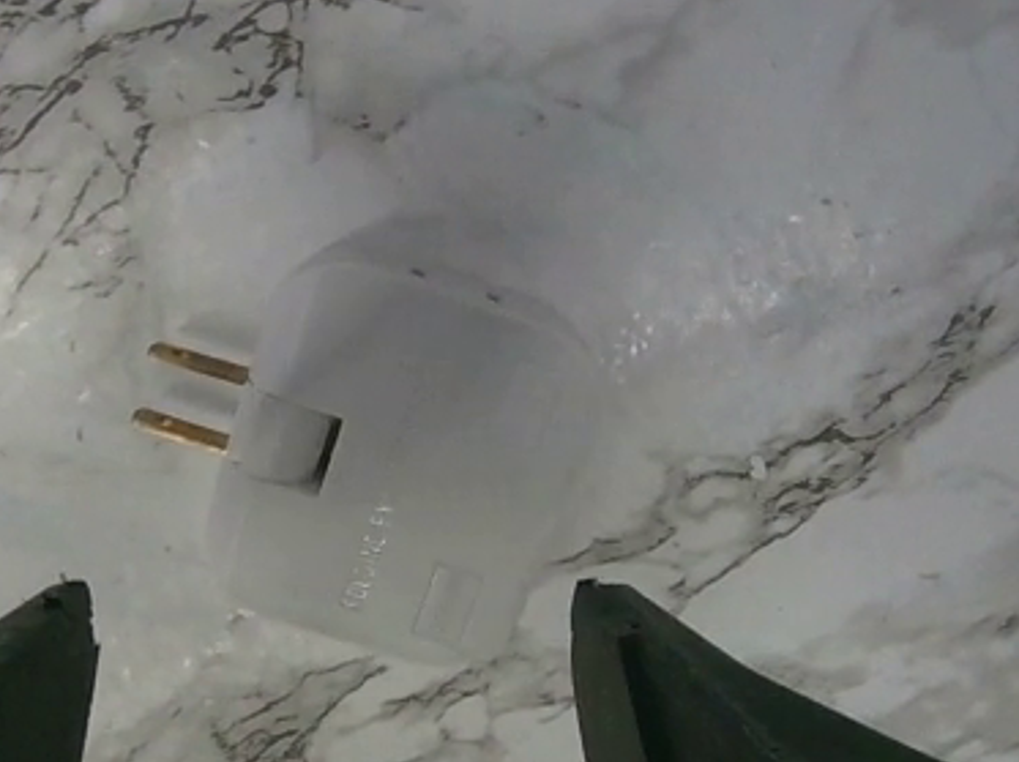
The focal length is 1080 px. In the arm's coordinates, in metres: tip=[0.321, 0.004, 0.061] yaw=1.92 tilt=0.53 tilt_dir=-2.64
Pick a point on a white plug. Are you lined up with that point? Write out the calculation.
White plug: at (389, 454)
Going straight down, the gripper lands at: (368, 518)
Error right in the picture: about 0.003 m
Error up in the picture: about 0.012 m
Picture right, in the arm's axes = (cos(yaw), sin(yaw)) = (cos(1.92), sin(1.92)) = (-0.342, 0.940)
Picture up, in the arm's axes = (-sin(yaw), cos(yaw)) = (-0.940, -0.342)
Move = error right * picture right + error up * picture up = 0.003 * (-0.342, 0.940) + 0.012 * (-0.940, -0.342) = (-0.012, -0.001) m
Target = tip + move = (0.321, 0.004) + (-0.012, -0.001) = (0.309, 0.003) m
Distance to move = sqrt((-0.012)^2 + (-0.001)^2) = 0.012 m
Lined up (within 0.02 m)? 0.012 < 0.02, so yes
